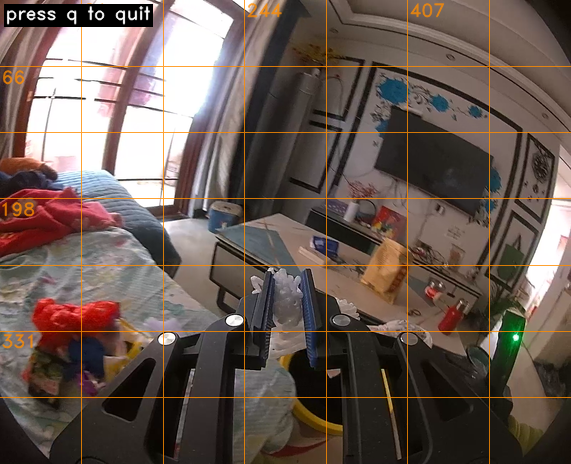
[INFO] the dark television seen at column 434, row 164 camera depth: 178 cm.
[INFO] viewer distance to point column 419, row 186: 189 cm.
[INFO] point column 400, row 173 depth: 197 cm.
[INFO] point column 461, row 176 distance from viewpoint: 164 cm.
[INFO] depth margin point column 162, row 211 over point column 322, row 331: 180 cm.
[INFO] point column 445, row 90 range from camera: 160 cm.
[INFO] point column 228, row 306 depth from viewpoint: 111 cm.
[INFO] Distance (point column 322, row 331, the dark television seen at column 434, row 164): 235 cm.
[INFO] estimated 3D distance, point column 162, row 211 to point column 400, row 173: 238 cm.
